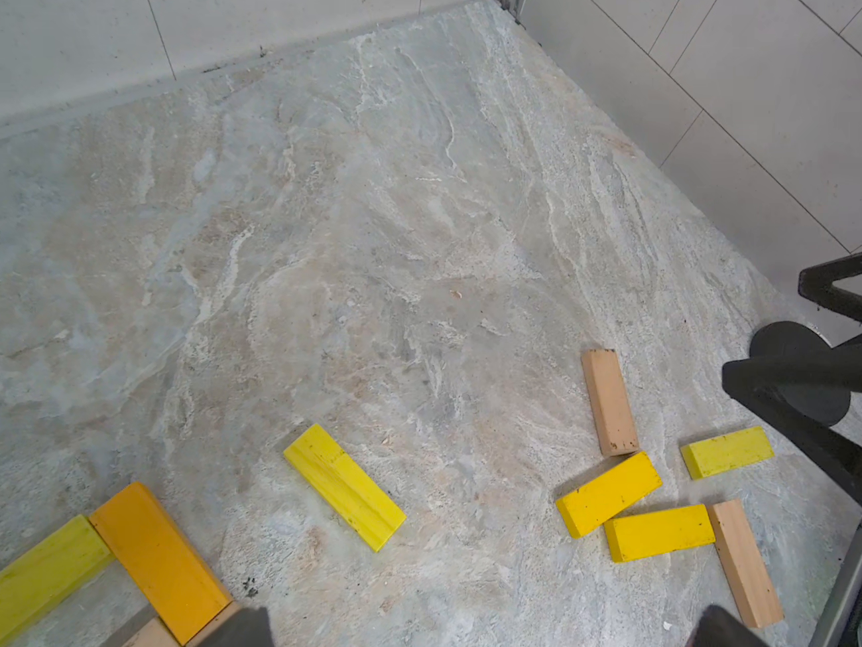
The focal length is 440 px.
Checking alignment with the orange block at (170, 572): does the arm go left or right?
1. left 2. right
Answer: 1
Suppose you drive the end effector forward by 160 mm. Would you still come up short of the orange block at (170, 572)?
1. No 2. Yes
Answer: 1
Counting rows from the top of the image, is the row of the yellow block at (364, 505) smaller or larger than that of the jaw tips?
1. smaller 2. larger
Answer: 1
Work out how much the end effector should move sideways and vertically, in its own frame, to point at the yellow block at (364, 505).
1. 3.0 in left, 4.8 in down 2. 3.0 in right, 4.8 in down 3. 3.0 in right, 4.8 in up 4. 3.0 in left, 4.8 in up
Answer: 1
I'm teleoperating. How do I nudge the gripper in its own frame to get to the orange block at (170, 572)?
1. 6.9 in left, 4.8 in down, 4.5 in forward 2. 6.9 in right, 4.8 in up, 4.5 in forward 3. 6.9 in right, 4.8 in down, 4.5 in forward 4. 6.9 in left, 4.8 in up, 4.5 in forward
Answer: 1
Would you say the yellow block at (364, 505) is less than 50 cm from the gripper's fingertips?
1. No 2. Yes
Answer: 2
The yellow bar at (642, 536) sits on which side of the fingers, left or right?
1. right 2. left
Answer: 1
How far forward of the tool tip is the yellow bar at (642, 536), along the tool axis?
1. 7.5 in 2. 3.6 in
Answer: 1
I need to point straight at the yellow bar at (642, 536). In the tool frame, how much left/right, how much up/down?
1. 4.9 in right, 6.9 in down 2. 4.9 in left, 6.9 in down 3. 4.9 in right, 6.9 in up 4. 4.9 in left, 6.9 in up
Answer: 1
